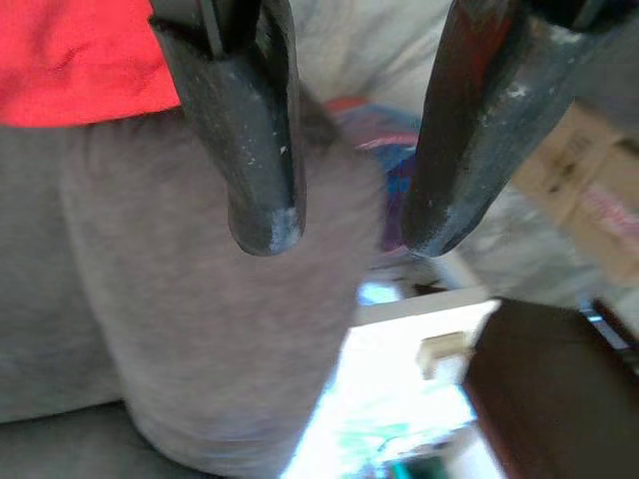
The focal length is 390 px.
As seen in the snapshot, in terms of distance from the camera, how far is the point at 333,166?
0.972 feet

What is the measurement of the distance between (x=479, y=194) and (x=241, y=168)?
42mm

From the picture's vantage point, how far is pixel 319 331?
1.255 ft

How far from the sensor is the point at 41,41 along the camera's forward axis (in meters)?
0.23

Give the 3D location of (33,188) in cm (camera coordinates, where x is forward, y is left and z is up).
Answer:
(36.6, 27.1, 5.2)

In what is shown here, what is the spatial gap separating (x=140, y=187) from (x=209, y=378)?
0.22 m

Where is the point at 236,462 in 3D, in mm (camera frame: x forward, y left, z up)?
(579, 128, -323)

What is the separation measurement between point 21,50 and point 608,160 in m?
0.95

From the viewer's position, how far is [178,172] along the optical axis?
27.6 cm

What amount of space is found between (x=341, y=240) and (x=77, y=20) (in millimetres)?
222

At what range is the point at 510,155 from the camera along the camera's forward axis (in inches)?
2.43

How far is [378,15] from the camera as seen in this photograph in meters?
0.75

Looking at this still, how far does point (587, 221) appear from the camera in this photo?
848mm

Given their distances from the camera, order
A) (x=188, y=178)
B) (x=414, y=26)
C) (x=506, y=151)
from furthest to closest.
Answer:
1. (x=414, y=26)
2. (x=188, y=178)
3. (x=506, y=151)

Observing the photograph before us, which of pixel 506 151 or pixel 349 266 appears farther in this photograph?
pixel 349 266

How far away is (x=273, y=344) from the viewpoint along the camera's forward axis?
0.37 meters

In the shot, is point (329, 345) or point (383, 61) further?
point (383, 61)

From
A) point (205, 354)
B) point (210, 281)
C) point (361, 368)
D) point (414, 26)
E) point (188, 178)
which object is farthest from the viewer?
point (361, 368)

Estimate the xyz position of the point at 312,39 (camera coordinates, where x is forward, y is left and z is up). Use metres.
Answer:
(0.750, 0.020, 0.391)

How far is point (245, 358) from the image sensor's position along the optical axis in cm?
38.1

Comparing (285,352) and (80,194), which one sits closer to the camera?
(80,194)

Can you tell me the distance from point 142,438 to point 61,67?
56.7 cm

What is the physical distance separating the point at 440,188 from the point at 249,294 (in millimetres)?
266
